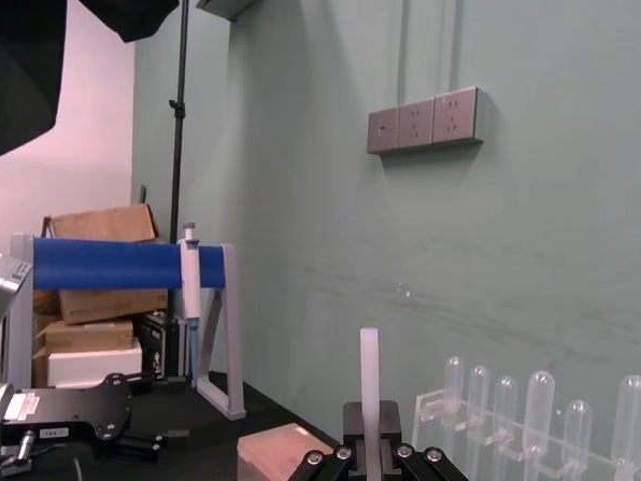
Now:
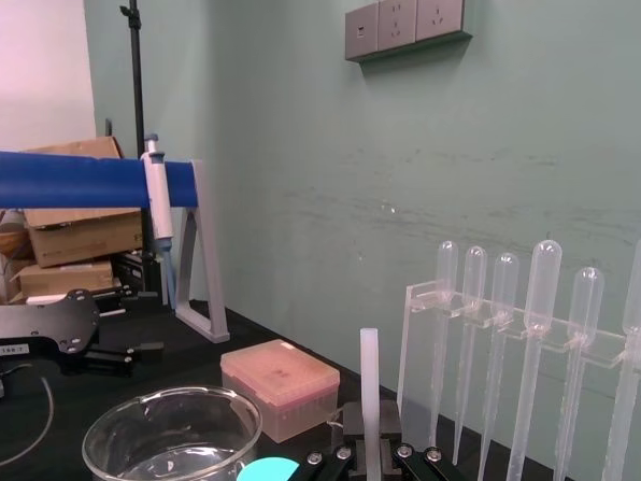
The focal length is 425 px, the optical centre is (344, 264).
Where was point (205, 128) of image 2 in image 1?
[234, 202]
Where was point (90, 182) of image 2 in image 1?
[131, 265]
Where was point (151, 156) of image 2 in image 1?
[187, 243]
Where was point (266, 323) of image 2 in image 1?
[280, 398]
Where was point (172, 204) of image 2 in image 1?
[202, 286]
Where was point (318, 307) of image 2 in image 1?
[332, 381]
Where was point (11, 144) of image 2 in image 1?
[53, 206]
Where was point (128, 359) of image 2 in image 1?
[156, 447]
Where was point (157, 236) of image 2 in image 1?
[186, 315]
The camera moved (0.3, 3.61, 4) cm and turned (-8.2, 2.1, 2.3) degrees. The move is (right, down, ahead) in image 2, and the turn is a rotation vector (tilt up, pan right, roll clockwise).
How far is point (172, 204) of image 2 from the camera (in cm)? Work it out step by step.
Match in image 1: (202, 286)
Lens distortion: small
With the camera's turn undone = (202, 286) rotated by (8.2, -2.1, -2.3) degrees = (184, 231)
Parallax in y = 231 - 204 = 27 px
Pixels from centre = 231 - 264 = -33 px
Depth = (focal length * move down - pixels from centre * move ahead) / parallax = (425 * 3.61 - (-33) * 4) / 27 = (1534.25 - (-132)) / 27 = 1666.25 / 27 = 61.7 cm
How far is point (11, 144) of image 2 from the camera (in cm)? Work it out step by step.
Match in image 1: (53, 206)
Lens distortion: small
With the camera's turn undone = (53, 206) rotated by (8.2, -2.1, -2.3) degrees = (17, 153)
Parallax in y = 153 - 144 = 9 px, too small to triangulate
Estimated depth ≈ 205.4 cm
